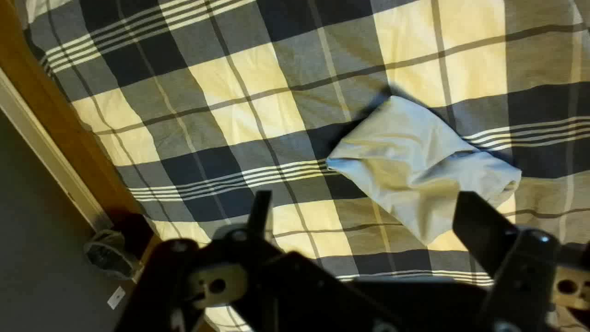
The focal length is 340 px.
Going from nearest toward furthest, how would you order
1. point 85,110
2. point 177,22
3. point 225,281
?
point 225,281 < point 177,22 < point 85,110

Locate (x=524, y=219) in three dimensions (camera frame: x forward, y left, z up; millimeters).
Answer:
(596, -399, -92)

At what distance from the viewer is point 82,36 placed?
1.923 ft

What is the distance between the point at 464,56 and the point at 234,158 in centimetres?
42.0

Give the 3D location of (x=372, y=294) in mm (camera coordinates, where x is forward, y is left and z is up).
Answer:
(90, -20, -34)

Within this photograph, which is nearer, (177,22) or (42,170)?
(177,22)

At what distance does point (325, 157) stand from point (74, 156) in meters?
1.511

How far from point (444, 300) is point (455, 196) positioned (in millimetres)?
493

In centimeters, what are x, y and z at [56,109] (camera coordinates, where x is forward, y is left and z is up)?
(150.4, 107.0, 25.5)

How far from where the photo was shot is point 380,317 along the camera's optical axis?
0.236 feet

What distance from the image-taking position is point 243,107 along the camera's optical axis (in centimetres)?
59.1

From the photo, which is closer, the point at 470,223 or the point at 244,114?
the point at 470,223

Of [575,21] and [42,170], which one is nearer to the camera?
[575,21]

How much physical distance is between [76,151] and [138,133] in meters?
1.178

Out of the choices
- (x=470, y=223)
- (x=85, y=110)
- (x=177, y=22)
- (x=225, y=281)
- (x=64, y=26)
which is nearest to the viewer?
(x=225, y=281)

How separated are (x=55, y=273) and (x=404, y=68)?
1607mm

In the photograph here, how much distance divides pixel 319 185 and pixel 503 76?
1.111 ft

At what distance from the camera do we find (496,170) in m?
0.518

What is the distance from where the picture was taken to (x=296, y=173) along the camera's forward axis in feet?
2.097

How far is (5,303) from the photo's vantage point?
4.092 feet

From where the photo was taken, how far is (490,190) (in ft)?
1.715

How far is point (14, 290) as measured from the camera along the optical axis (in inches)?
50.46

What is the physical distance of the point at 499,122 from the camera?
1.670 feet
